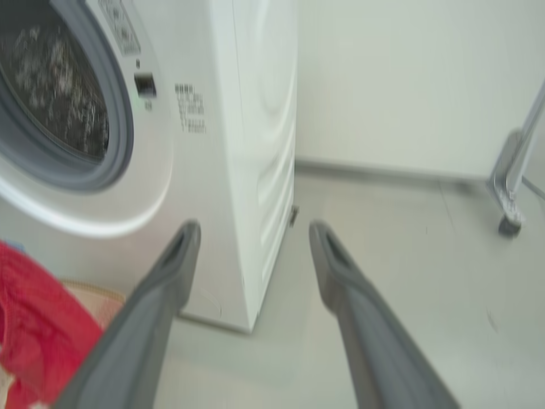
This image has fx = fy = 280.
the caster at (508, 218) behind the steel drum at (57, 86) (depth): 23.9 centimeters
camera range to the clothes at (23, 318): 27.1 centimeters
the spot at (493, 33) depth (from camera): 63.7 centimeters
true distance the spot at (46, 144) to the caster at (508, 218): 104.1 centimeters
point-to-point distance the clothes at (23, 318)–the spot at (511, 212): 101.7 centimeters
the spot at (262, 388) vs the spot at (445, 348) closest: the spot at (262, 388)
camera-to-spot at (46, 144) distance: 44.2 centimeters
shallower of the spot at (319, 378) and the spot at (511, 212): the spot at (319, 378)
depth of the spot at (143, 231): 39.6 centimeters
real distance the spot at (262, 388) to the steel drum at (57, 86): 68.3 centimeters
